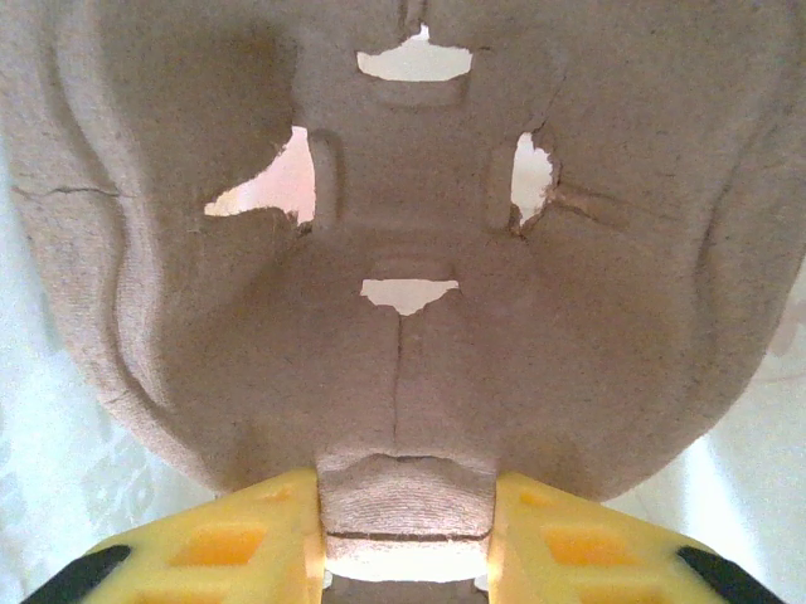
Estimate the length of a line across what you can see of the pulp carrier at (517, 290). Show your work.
Real size ≈ 10.3 cm
Opposite edges: (49, 290), (788, 290)
Apparent size = 788 − 49 = 739 px
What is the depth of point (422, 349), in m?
0.09
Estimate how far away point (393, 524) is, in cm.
8.3
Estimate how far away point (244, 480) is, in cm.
8.7
